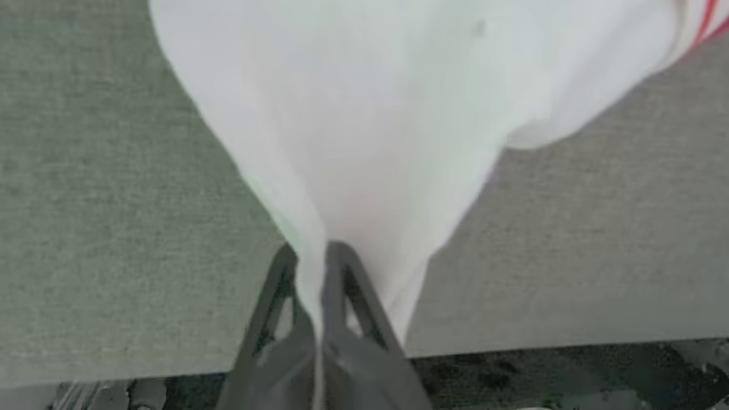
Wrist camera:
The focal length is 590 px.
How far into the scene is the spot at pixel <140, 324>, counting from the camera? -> 13 centimetres.
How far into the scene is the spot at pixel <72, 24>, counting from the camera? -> 10 centimetres.
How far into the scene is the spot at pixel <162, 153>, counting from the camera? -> 12 centimetres.
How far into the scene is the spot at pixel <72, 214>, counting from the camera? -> 12 centimetres.
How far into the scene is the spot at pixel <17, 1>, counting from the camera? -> 10 centimetres.
